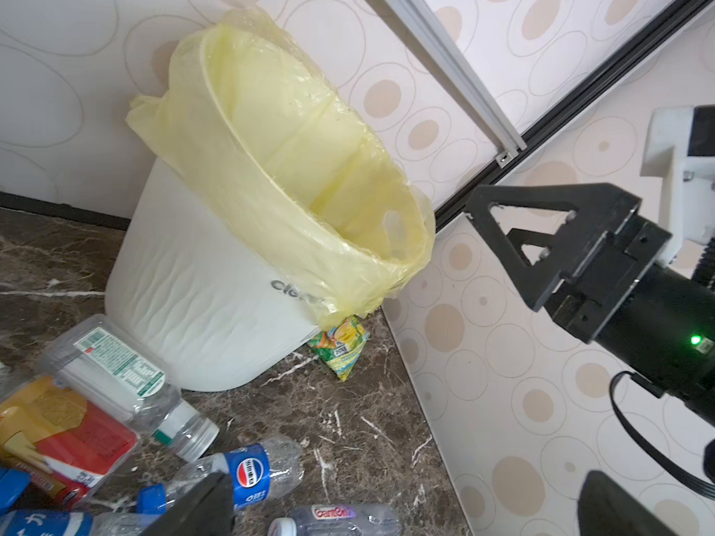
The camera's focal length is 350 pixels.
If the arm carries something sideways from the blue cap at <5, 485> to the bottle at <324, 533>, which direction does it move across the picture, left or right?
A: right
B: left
A
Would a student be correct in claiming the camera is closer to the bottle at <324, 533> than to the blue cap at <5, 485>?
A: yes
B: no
B
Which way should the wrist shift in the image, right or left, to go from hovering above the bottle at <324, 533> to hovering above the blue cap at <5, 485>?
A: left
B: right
A
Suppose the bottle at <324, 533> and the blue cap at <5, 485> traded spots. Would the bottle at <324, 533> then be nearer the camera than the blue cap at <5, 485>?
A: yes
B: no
A
